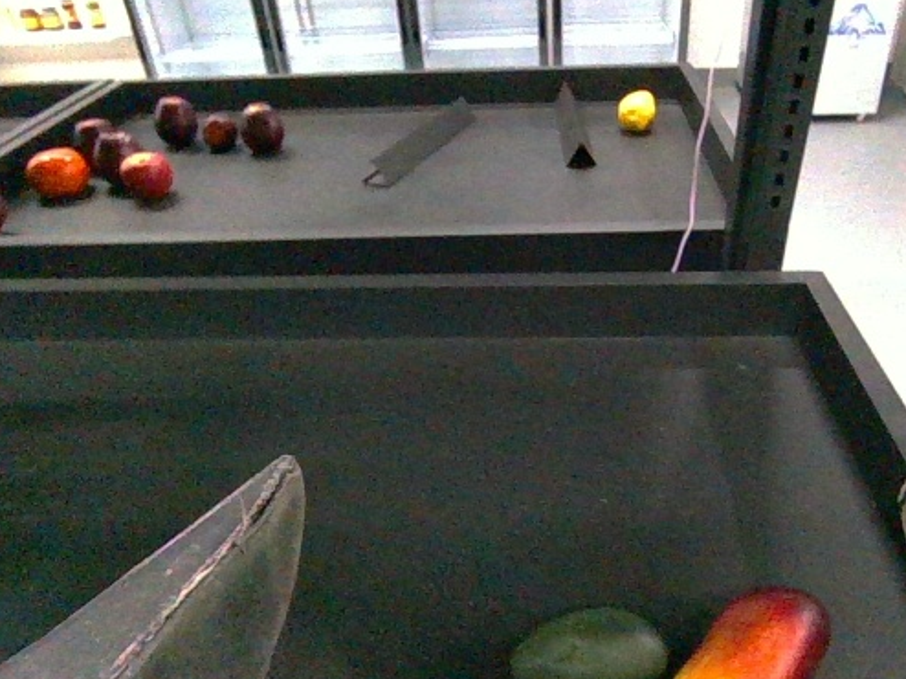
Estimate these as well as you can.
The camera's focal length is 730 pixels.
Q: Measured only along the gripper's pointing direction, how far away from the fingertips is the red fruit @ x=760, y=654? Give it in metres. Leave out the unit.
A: 0.213
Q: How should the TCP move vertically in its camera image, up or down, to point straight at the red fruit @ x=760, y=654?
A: down
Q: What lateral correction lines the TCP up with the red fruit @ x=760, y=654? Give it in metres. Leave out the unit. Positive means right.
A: 0.126
